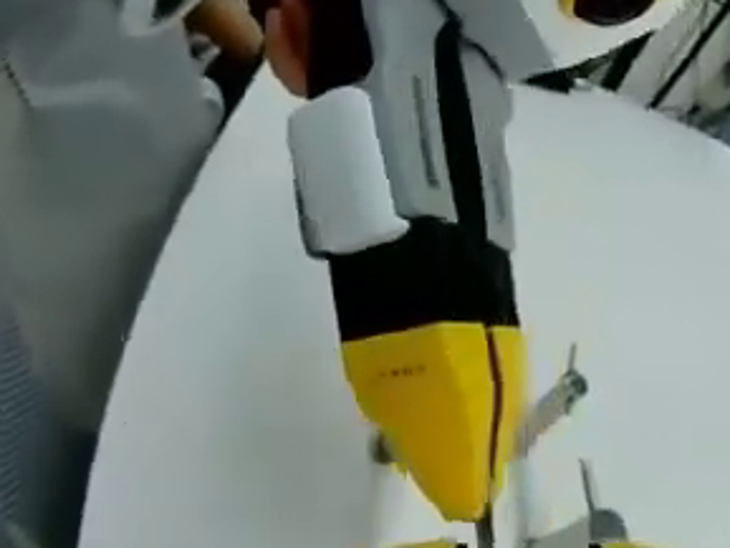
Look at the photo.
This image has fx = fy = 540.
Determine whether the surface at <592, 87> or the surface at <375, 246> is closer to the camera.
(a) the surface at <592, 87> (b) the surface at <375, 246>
b
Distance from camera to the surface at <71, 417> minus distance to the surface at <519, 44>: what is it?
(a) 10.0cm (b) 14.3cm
a
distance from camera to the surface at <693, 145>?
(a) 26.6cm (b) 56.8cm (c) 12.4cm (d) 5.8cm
b
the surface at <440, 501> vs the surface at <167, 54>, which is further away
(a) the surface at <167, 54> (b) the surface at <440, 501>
a
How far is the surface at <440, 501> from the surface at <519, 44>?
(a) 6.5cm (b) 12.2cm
b
